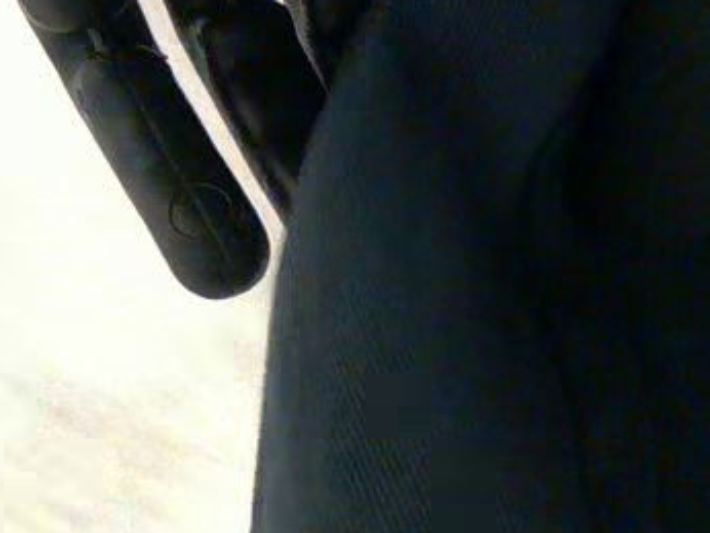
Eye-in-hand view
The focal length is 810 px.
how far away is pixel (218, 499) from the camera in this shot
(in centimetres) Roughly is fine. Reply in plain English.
In this image, the depth of pixel (218, 499) is roughly 50 centimetres.
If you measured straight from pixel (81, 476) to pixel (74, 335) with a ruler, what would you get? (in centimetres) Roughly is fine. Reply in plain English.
Measured point to point, pixel (81, 476) and pixel (74, 335) are 8 centimetres apart.
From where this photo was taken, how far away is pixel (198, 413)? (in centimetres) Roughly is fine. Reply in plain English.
The camera depth at pixel (198, 413) is 50 centimetres.
